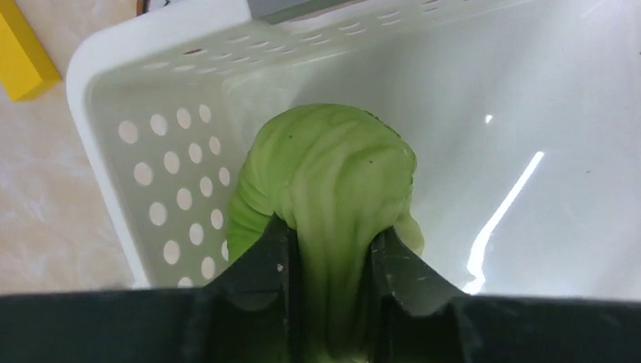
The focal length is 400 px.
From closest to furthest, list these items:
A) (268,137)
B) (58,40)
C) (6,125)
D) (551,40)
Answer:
(268,137) < (551,40) < (58,40) < (6,125)

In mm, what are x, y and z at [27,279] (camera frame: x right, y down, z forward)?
(-190, 63, 267)

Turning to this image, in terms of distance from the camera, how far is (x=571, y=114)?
163 mm

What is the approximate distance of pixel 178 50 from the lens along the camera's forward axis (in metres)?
0.119

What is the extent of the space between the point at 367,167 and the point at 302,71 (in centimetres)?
9.0

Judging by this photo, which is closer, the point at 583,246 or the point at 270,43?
the point at 270,43

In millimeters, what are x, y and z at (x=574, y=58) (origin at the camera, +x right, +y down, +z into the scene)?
(104, -50, 157)

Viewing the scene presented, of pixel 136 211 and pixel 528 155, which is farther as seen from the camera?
pixel 528 155

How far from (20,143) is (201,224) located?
14.6 cm

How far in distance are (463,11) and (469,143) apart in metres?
0.056

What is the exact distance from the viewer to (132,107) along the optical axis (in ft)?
0.478

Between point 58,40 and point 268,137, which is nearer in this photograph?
point 268,137

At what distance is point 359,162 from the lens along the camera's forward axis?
11.1 cm

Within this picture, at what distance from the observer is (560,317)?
0.036 m

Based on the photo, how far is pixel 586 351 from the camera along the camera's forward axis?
0.105 ft

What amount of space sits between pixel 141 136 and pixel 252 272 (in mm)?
88

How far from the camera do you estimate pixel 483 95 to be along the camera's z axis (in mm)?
169

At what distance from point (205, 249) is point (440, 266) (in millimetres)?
112

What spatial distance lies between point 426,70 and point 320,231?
10.1 centimetres

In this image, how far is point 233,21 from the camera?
10.5 cm

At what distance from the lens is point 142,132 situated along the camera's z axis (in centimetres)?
14.9

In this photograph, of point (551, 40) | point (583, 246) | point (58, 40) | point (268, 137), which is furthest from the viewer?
point (58, 40)

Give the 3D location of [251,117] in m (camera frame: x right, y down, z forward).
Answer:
(-0.034, -0.032, 0.197)
